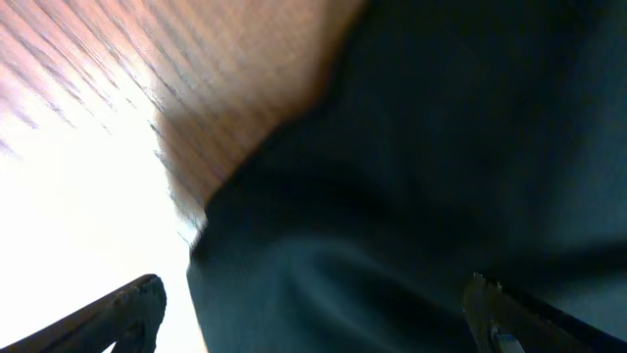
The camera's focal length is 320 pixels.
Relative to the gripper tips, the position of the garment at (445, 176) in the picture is higher.
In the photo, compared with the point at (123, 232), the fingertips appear lower.
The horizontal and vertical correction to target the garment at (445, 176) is 57 mm right and 12 mm up.
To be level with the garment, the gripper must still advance 54 mm.
